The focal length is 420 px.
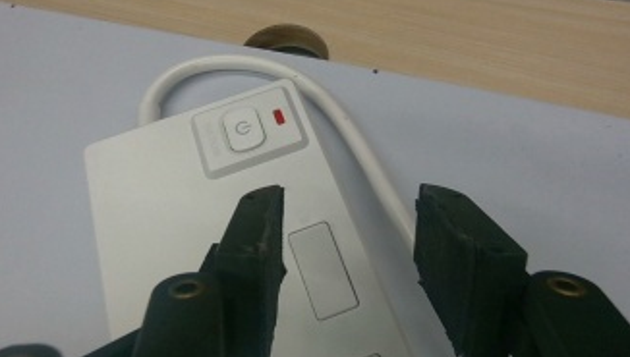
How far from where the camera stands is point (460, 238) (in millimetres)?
79

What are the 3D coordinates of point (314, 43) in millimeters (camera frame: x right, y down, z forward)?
(-1, -75, 237)

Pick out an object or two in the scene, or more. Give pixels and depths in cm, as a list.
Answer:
- power button (244, 130): 15.4 cm

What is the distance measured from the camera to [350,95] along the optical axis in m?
0.191

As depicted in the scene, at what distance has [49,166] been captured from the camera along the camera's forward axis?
185 mm

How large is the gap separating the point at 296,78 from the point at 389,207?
0.076m

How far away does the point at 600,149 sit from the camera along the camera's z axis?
0.569 ft

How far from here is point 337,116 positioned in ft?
0.576

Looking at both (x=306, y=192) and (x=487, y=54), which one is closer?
(x=306, y=192)

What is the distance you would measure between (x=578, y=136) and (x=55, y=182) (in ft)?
0.737

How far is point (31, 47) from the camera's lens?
217 millimetres

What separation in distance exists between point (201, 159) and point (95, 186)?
0.132 feet

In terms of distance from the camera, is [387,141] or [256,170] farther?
[387,141]

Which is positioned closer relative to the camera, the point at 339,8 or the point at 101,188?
the point at 101,188

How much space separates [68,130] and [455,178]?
0.173 m

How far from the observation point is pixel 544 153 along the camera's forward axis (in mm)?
174

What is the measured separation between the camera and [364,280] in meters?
0.130

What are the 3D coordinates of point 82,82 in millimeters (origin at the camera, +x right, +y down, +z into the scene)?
(-113, -47, 205)
